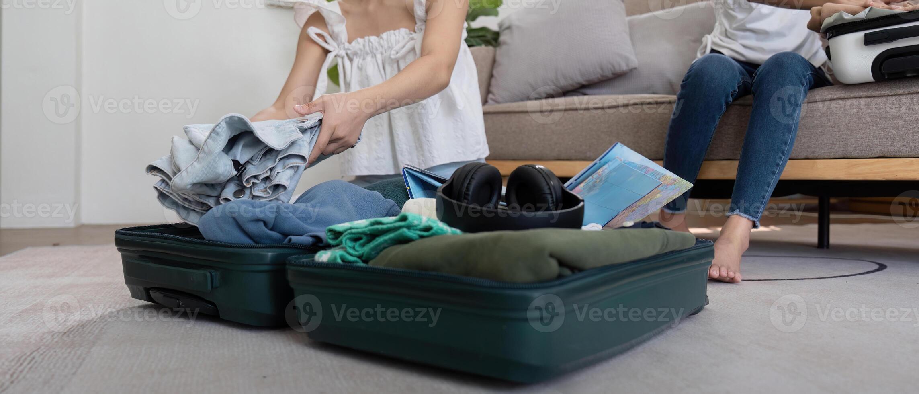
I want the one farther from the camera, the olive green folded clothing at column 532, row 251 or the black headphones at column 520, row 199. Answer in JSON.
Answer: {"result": "black headphones"}
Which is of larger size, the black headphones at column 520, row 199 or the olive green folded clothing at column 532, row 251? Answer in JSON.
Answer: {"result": "olive green folded clothing"}
